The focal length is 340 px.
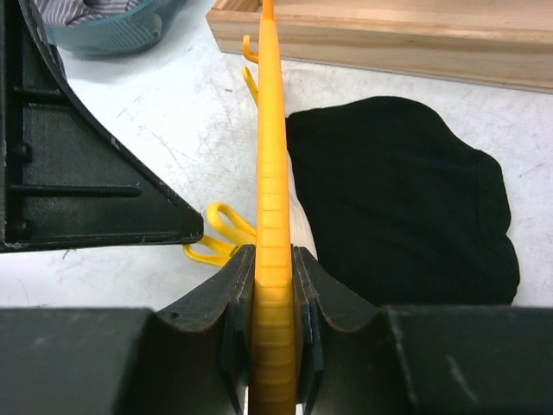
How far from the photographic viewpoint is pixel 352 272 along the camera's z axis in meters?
0.260

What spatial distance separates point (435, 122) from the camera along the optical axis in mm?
301

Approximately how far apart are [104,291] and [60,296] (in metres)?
0.052

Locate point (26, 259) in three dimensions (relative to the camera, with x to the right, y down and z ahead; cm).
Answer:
(-27.3, 5.9, 36.9)

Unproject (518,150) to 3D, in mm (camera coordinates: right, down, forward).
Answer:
(210, -48, 289)

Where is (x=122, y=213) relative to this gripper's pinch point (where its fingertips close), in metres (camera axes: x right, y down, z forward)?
(-0.065, -0.015, 0.001)

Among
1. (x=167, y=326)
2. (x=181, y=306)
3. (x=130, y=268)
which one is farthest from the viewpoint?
(x=130, y=268)

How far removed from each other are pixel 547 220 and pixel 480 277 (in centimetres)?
8.2

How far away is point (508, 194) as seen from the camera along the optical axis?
0.897 ft

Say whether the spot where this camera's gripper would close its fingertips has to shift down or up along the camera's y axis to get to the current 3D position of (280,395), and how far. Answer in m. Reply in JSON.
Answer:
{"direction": "down", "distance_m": 0.032}

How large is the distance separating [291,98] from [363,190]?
15.6cm

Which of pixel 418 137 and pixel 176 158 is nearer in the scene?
pixel 418 137

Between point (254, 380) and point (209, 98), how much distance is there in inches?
15.17

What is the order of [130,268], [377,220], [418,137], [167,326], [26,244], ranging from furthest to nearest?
[130,268] → [418,137] → [377,220] → [26,244] → [167,326]

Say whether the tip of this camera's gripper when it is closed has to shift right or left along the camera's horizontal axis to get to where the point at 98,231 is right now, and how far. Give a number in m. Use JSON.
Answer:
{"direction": "left", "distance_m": 0.073}

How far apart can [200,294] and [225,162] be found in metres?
0.287

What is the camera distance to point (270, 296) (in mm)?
102

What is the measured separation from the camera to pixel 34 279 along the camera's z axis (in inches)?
13.88

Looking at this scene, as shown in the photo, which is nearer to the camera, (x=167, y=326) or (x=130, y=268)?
(x=167, y=326)

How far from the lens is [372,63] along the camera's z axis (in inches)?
14.52

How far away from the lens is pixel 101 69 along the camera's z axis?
51.8cm

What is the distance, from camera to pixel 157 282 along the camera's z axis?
12.41 inches

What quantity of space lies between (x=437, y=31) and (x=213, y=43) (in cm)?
29.7

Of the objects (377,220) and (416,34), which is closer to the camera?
(377,220)

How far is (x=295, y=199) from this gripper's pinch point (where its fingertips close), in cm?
15.5

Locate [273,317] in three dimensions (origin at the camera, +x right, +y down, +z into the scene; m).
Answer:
(0.000, 0.032, 0.098)

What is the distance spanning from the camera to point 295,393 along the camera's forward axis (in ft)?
0.309
